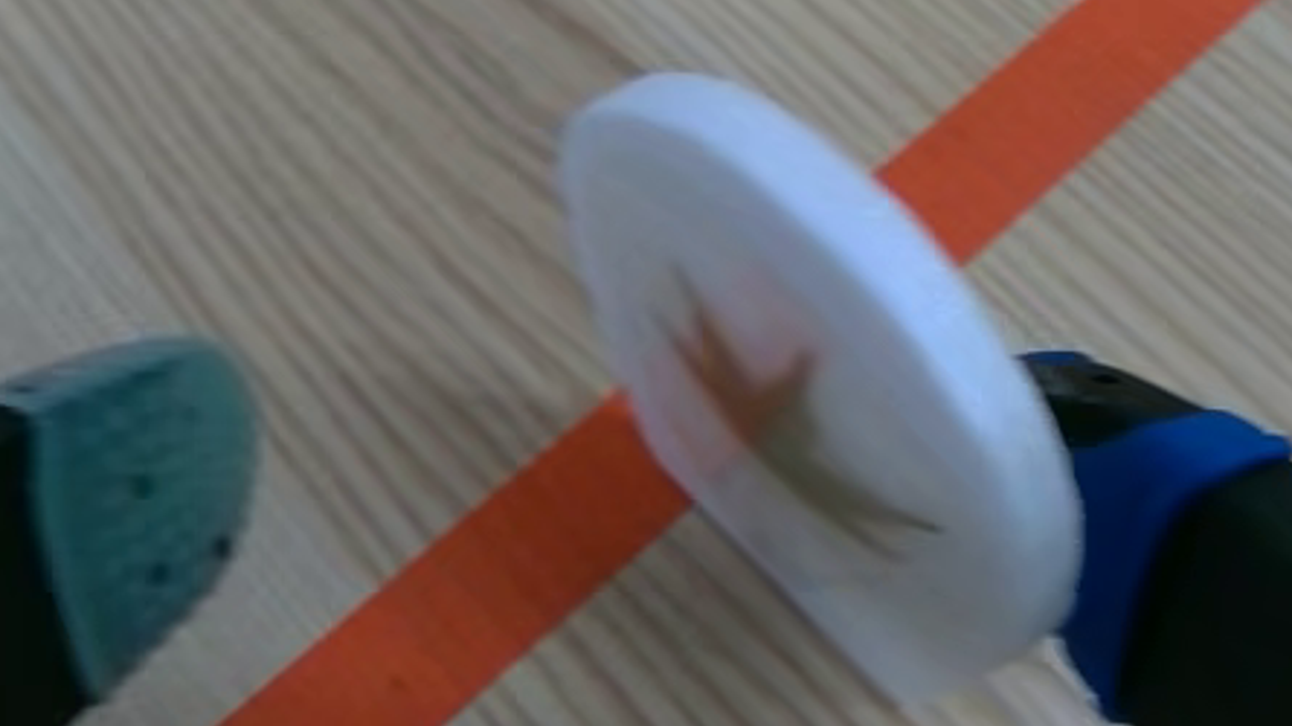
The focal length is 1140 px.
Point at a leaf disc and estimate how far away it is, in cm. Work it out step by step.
Location: (791, 434)
Opposite edges: (586, 106), (1041, 637)
Size in the image = √((1041 - 586)² + (637 - 106)²) = 699 px
Real size ≈ 5.8 cm
Distance = focal length · real size / size in the image = 1140 · 5.8 / 699 = 9.5 cm
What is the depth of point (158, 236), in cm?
17.3
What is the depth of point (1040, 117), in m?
0.17
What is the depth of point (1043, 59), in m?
0.18
